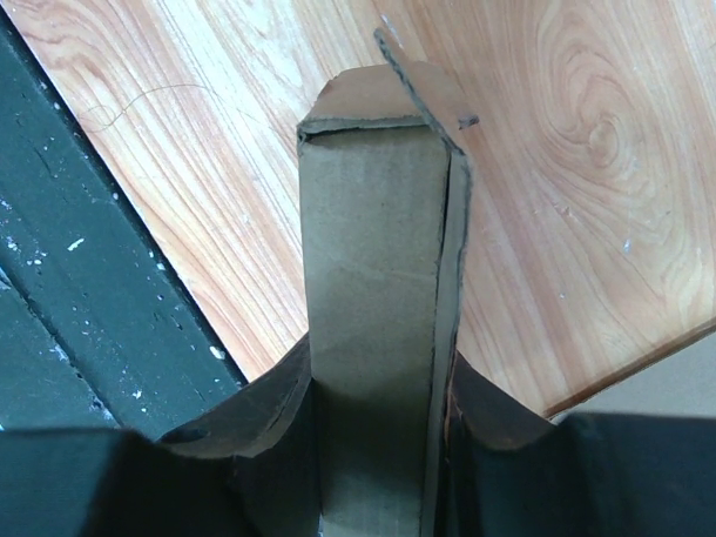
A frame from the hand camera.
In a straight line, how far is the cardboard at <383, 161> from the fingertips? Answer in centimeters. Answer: 8.0 centimeters
